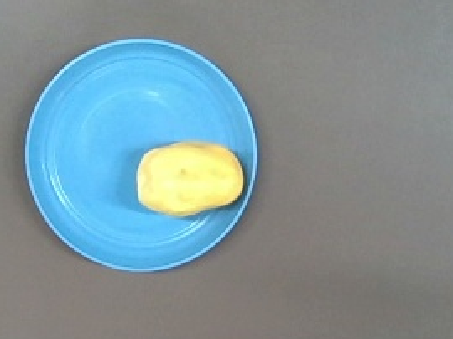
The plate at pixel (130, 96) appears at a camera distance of 22.3 in.
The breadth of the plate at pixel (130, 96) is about 8.0 in.
